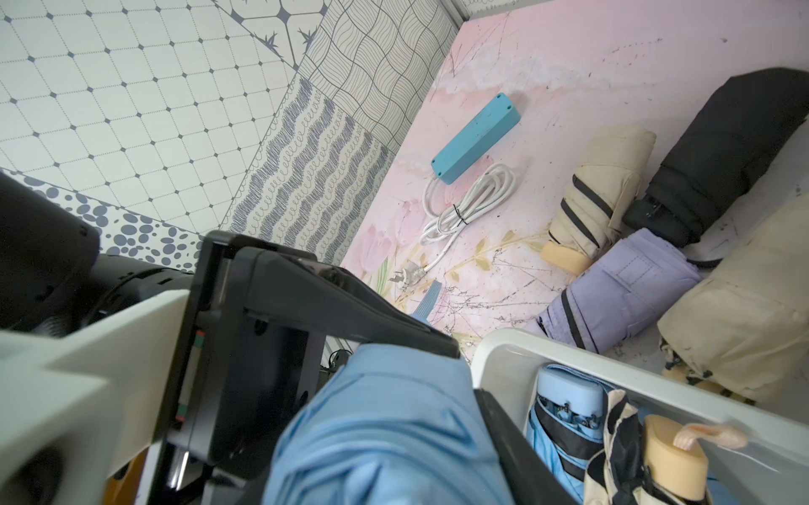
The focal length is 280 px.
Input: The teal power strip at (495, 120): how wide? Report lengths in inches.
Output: Around 2.2 in.
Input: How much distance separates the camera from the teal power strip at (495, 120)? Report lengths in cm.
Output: Around 45.7 cm.
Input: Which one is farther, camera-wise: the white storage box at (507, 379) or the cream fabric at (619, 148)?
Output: The cream fabric.
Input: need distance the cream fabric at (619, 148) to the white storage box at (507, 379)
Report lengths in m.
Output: Around 0.256 m.
